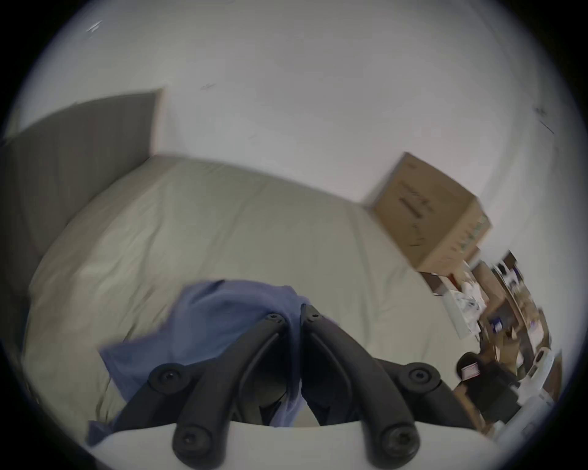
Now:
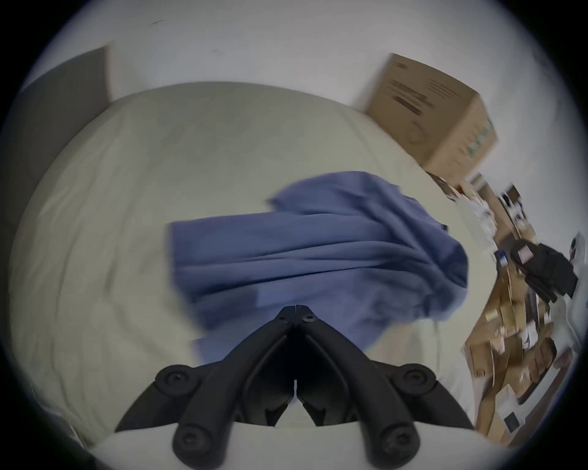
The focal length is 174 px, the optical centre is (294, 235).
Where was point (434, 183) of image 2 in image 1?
[423, 283]
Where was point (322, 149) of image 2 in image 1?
[324, 281]
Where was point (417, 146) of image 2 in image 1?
[413, 249]
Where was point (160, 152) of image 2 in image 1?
[199, 273]
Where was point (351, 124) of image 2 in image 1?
[356, 235]
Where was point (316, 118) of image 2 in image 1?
[325, 235]
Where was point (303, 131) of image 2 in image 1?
[312, 258]
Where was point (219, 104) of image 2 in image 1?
[245, 214]
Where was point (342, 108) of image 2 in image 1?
[350, 210]
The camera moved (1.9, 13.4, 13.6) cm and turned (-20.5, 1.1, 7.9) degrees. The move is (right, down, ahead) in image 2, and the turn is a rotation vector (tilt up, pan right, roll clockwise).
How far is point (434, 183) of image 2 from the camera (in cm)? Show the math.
Match in image 1: (423, 283)
Lens distortion: too large to triangulate
Estimated depth ≈ 57.1 cm
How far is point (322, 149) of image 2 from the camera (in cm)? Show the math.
Match in image 1: (324, 281)
Lens distortion: too large to triangulate
Estimated depth ≈ 35.5 cm
